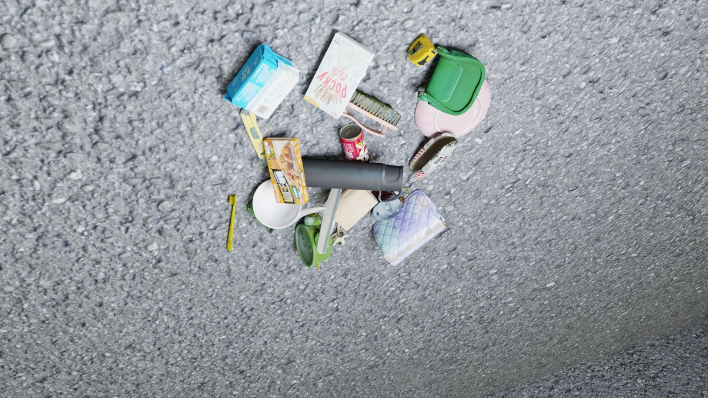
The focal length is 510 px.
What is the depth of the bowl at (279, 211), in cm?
121.6
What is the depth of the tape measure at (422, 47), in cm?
104.2
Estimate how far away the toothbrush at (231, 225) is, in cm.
126.0
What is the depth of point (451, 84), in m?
1.057
